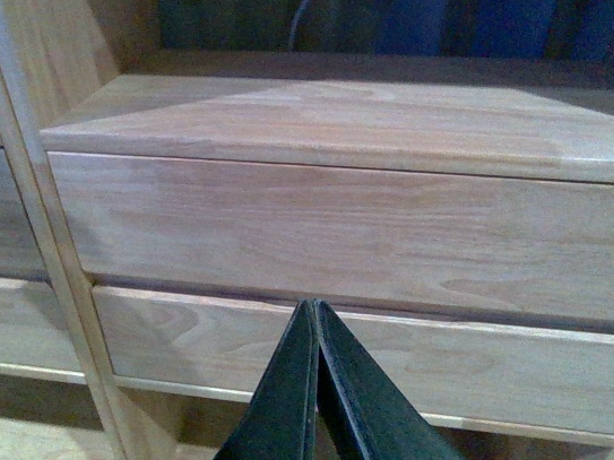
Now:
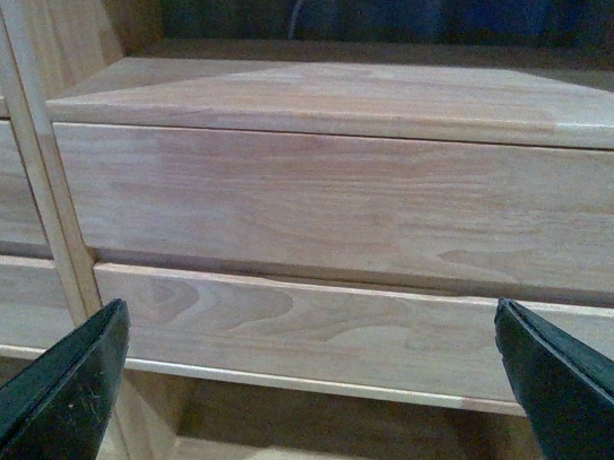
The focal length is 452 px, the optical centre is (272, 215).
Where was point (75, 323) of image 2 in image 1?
[74, 344]
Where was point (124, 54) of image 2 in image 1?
[120, 72]
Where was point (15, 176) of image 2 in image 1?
[10, 203]
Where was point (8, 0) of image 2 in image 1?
out of view
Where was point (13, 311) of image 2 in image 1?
[11, 331]
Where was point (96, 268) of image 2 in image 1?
[94, 291]
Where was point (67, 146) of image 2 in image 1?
[62, 175]
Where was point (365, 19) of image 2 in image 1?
[367, 27]
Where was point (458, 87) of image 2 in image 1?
[462, 111]
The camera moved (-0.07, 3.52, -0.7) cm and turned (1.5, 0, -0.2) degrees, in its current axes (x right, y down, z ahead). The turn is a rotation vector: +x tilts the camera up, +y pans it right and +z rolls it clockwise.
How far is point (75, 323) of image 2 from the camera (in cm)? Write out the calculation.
Match in image 1: (74, 344)
Lens distortion: small
Without the rotation = (74, 344) rotated by (-1.5, 0, 0.2) degrees = (72, 356)
Shift in y = 356 - 323 = 33 px
Pixels from centre = 356 - 215 = 141 px
Depth = (focal length · move down - pixels from centre · move ahead) / shift = (452 · 3.52 - 141 · (-0.7)) / 33 = (1591.04 - (-98.7)) / 33 = 1689.74 / 33 = 51.2 cm
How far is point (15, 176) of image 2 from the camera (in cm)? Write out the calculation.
Match in image 1: (10, 203)
Lens distortion: small
Without the rotation = (10, 203) rotated by (-1.5, 0, 0.2) degrees = (10, 214)
Shift in y = 214 - 176 = 38 px
Pixels from centre = 214 - 215 = -1 px
Depth = (focal length · move down - pixels from centre · move ahead) / shift = (452 · 3.52 - (-1) · (-0.7)) / 38 = (1591.04 - 0.7) / 38 = 1590.34 / 38 = 41.9 cm
